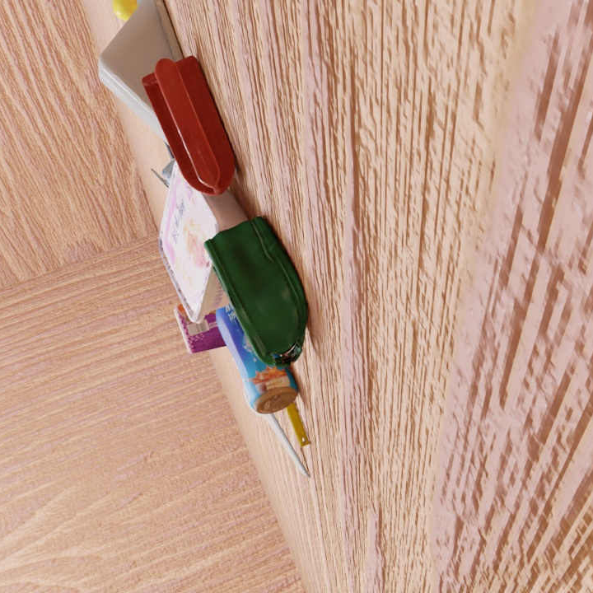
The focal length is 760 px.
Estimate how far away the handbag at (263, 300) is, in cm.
75.3
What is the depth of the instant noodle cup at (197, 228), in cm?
87.9
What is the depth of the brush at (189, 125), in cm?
78.5
